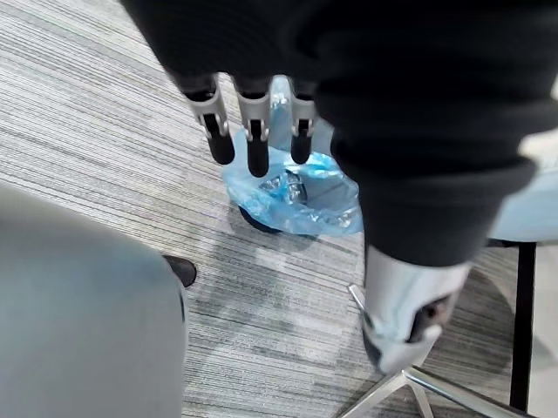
Prompt: The point at (211, 273) — depth, in inches?
Response: 21.4

Prompt: The point at (136, 142) — depth, in inches?
Response: 21.1

Prompt: The point at (437, 289) — depth, in inches?
Response: 2.5

Prompt: The point at (71, 89) — depth, in inches?
Response: 20.2

